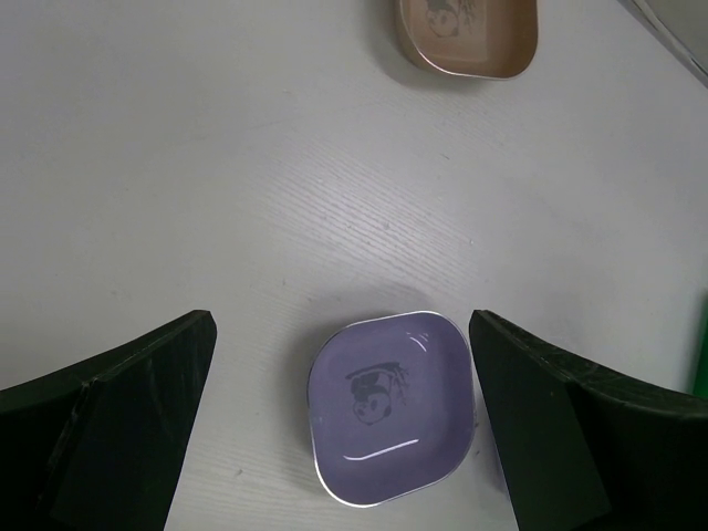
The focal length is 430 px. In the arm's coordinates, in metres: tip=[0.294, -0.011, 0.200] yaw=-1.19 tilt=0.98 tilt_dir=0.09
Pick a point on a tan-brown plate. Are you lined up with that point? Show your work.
Tan-brown plate: at (467, 33)
Where the gripper would land if it went straight down: (252, 300)
Error right in the image ≈ 0.192 m
Error up in the image ≈ 0.243 m
Image right, in the arm's axes = (cos(yaw), sin(yaw)) = (cos(-1.19), sin(-1.19)) = (0.372, -0.928)
Image up, in the arm's axes = (-sin(yaw), cos(yaw)) = (0.928, 0.372)
Move = error right × image right + error up × image up = 0.192 × (0.372, -0.928) + 0.243 × (0.928, 0.372) = (0.297, -0.088) m
Target = tip + move = (0.294, -0.011) + (0.297, -0.088) = (0.591, -0.099) m
Distance to move = √(0.297² + (-0.088)²) = 0.310 m
Lined up (within 0.02 m)? 0.310 ≥ 0.02, so no
